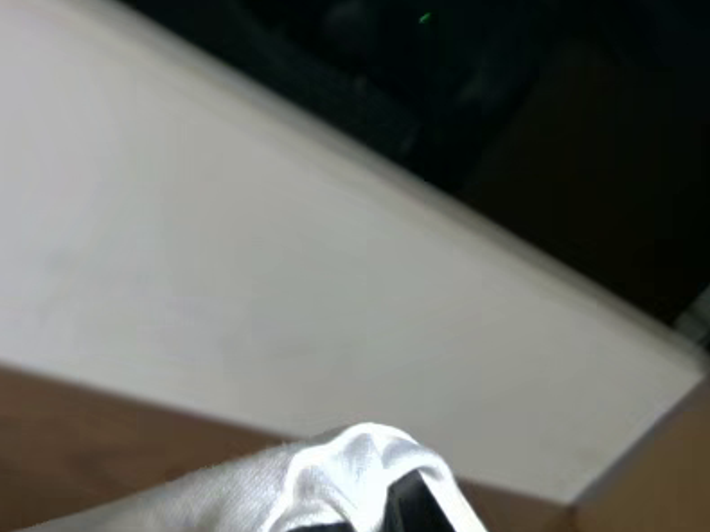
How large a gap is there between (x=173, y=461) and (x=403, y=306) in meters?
0.322

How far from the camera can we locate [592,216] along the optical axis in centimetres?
100.9

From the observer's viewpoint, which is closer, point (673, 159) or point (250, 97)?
point (250, 97)

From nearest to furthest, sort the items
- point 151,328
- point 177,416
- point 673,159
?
point 151,328 < point 177,416 < point 673,159

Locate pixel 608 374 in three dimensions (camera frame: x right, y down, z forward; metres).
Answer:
(0.413, 0.177, 0.934)

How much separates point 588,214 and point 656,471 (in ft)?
1.536

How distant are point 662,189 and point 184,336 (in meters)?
0.851

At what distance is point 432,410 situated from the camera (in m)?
0.850

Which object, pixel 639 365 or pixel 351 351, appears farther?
pixel 639 365

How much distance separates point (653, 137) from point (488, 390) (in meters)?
0.516

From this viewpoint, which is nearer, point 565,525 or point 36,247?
point 36,247

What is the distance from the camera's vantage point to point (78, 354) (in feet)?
2.075

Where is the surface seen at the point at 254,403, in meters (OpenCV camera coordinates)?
(-0.127, 0.175, 0.743)

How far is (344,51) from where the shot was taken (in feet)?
2.546

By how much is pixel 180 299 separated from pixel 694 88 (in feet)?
2.865

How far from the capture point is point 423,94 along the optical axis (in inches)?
32.80

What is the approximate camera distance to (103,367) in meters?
0.650

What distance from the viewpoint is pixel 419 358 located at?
788 mm

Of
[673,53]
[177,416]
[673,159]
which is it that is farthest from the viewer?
[673,159]

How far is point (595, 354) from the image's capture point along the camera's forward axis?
0.900 metres

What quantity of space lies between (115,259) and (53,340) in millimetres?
115

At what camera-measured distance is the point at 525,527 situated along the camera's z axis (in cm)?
95.9

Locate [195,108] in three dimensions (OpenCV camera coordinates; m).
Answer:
(-0.147, -0.145, 0.545)
